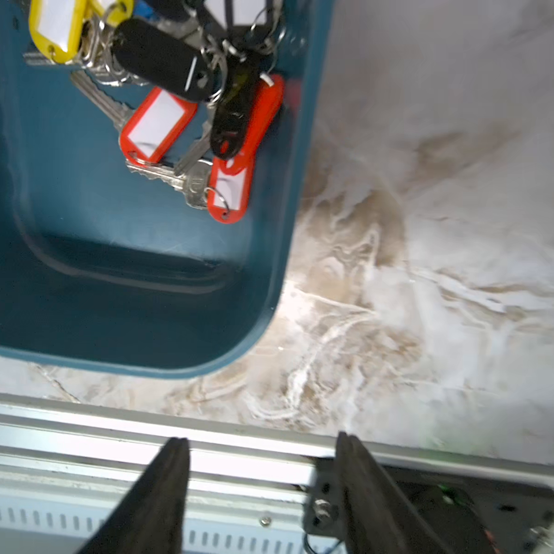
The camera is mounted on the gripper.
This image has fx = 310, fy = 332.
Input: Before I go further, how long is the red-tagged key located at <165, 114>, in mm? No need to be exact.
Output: Estimated 40 mm.
